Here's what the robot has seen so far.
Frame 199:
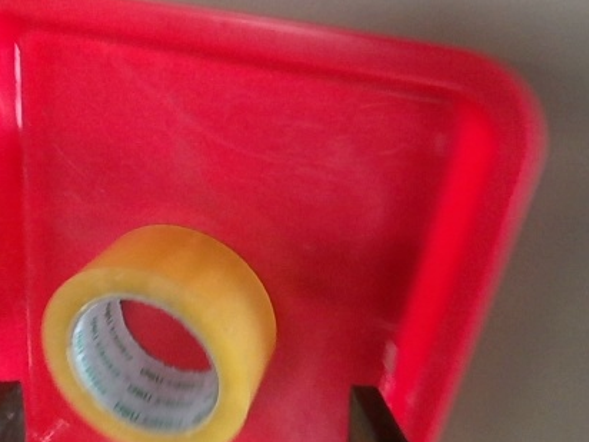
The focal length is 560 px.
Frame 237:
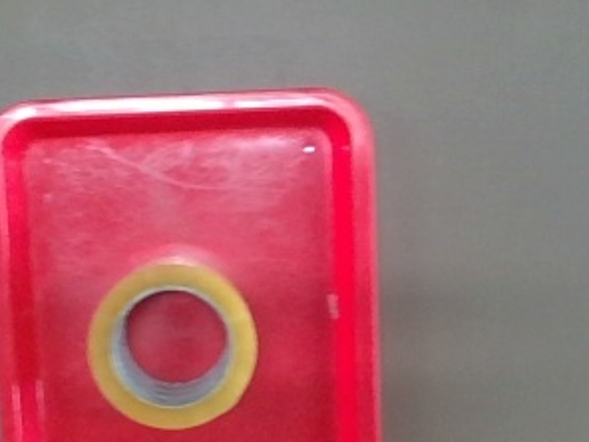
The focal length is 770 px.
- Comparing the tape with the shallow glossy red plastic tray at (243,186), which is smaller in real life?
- The tape.
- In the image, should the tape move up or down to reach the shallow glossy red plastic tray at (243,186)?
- Up.
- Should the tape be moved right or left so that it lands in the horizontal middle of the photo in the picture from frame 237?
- Right.
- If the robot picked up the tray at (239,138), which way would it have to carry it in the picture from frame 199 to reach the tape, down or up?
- Down.
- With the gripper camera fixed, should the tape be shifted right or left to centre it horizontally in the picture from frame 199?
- Right.
